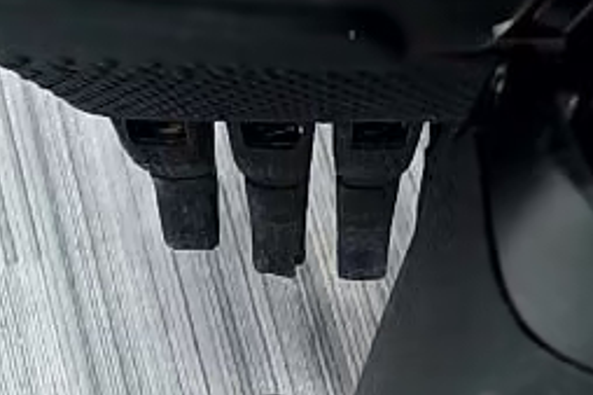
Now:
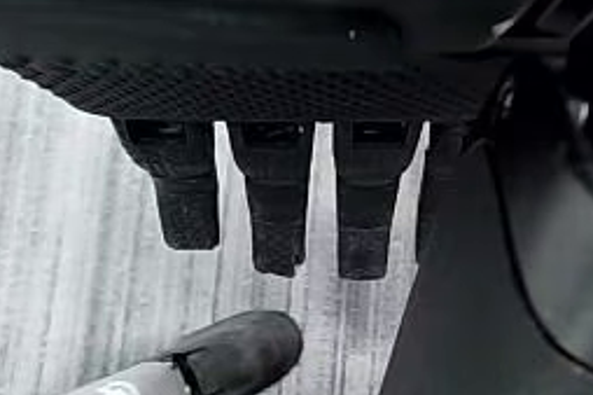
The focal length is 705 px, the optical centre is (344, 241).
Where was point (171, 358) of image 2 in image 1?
out of view
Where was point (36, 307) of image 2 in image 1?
out of view
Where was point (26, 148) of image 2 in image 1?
[5, 346]
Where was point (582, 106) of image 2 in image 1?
on the gripper
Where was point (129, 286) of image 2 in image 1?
out of view
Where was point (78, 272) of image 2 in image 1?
out of view
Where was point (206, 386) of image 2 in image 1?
out of view
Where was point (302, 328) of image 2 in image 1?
out of view
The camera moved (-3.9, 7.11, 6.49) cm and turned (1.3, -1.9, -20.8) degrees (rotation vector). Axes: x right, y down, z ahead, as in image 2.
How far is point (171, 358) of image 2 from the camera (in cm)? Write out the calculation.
Same point in image 1: out of view, so can't triangulate
Depth by eye ≈ 52.5 cm
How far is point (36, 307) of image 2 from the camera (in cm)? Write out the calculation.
Same point in image 1: out of view, so can't triangulate
Depth by eye ≈ 54.1 cm
